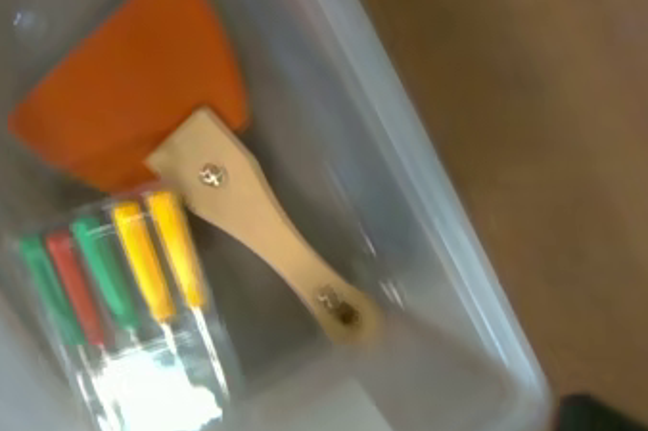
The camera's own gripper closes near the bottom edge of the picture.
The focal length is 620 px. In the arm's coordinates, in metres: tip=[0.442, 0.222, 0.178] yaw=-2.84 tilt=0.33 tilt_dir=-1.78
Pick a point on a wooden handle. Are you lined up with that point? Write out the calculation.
Wooden handle: at (204, 161)
Spot straight below the gripper: (183, 226)
Gap right in the picture: about 0.008 m
Gap up in the picture: about 0.027 m
Picture right, in the arm's axes = (cos(yaw), sin(yaw)) = (cos(-2.84), sin(-2.84)) = (-0.955, -0.297)
Picture up, in the arm's axes = (-sin(yaw), cos(yaw)) = (0.297, -0.955)
Move = gap right * picture right + gap up * picture up = 0.008 * (-0.955, -0.297) + 0.027 * (0.297, -0.955) = (0.000, -0.028) m
Goal = tip + move = (0.442, 0.222) + (0.000, -0.028) = (0.442, 0.194) m
Length of the move = sqrt(0.000^2 + (-0.028)^2) = 0.028 m
Lined up (within 0.02 m)? 0.028 >= 0.02, so no
